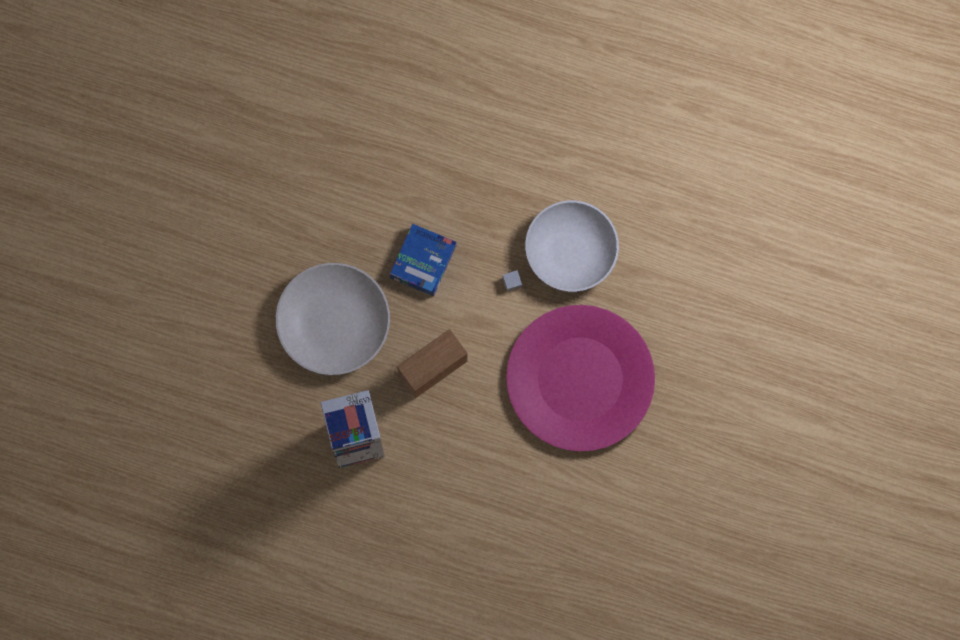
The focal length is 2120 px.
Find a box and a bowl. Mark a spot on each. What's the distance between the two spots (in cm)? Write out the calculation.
Box: pixel (352, 429), depth ≈ 291.0 cm
Bowl: pixel (332, 318), depth ≈ 313.4 cm
Gap across the image ≈ 15.9 cm
Depth gap = 313.4 − 291.0 = 22.4 cm
Distance = √(gap across the image² + depth gap²) = √(15.9² + 22.4²) = 27.5 cm
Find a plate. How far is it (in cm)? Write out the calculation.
Pixel: (580, 377)
Edge pixels: (507, 378), (654, 378)
Size in pixels = 654 − 507 = 147 px
Real size ≈ 21.6 cm
Distance = focal length × real size ÷ size in pixels = 2120 × 21.6 ÷ 147 = 311.5 cm
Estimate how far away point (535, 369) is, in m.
3.121
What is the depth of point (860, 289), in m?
3.157
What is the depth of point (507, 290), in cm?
313.7
